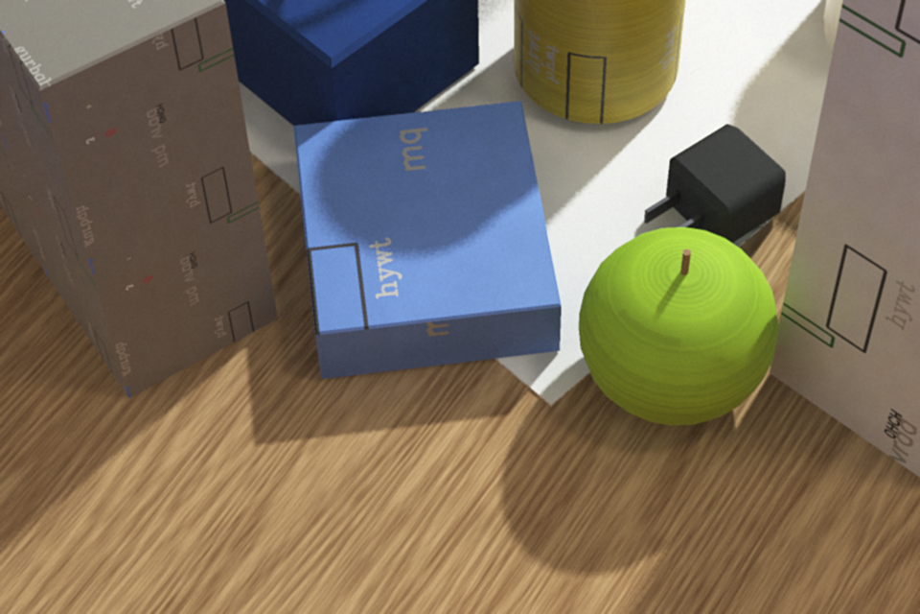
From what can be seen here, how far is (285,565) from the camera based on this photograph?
0.613m

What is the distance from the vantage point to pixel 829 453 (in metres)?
0.633

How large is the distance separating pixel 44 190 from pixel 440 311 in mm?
131

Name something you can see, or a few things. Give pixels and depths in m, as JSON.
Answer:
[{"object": "plug", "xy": [723, 185], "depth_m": 0.666}]

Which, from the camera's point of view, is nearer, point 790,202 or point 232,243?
point 232,243

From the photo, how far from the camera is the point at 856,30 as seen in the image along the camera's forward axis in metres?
0.511

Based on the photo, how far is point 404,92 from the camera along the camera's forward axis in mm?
704

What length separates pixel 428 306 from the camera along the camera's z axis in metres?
0.635

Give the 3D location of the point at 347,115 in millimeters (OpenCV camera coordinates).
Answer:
(-39, -67, 685)

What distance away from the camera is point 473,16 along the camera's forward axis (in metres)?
0.707

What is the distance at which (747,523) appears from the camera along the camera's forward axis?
2.029 ft

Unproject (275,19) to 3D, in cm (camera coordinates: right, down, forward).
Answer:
(-6.3, -9.9, 67.3)

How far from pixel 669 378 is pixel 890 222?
0.087 m

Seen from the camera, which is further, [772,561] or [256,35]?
[256,35]

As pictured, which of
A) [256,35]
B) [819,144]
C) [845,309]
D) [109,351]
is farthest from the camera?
[256,35]

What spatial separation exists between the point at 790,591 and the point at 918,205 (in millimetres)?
135

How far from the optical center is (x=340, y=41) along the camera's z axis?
26.17 inches

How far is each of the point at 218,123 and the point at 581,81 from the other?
162mm
